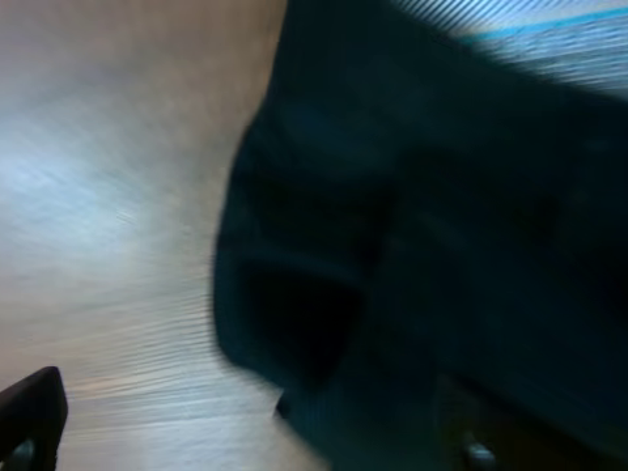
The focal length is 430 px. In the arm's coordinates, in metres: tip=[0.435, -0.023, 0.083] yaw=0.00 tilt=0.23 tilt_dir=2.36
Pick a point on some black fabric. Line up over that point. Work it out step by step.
Black fabric: at (448, 242)
Spot straight below the gripper: (295, 258)
Gap right in the image ~ 0.062 m
Gap up in the image ~ 0.011 m
Image right, in the arm's axes = (cos(yaw), sin(yaw)) = (cos(0.00), sin(0.00)) = (1.000, 0.000)
Image up, in the arm's axes = (-sin(yaw), cos(yaw)) = (0.000, 1.000)
Move = gap right * image right + gap up * image up = 0.062 * (1.000, 0.000) + 0.011 * (0.000, 1.000) = (0.062, 0.011) m
New position = tip + move = (0.435, -0.023) + (0.062, 0.011) = (0.497, -0.012) m
Length of the move = sqrt(0.062**2 + 0.011**2) = 0.063 m
Lined up before moving (within 0.02 m)? 0.063 >= 0.02, so no
